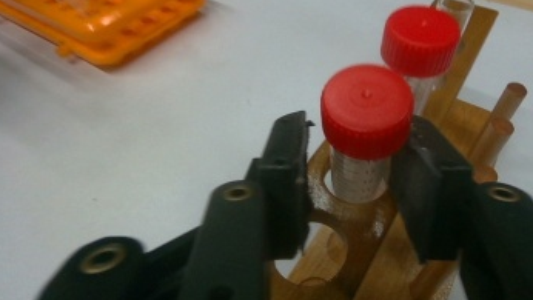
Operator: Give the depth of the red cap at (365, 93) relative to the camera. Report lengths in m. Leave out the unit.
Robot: 0.062
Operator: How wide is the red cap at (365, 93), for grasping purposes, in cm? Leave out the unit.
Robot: 1.6
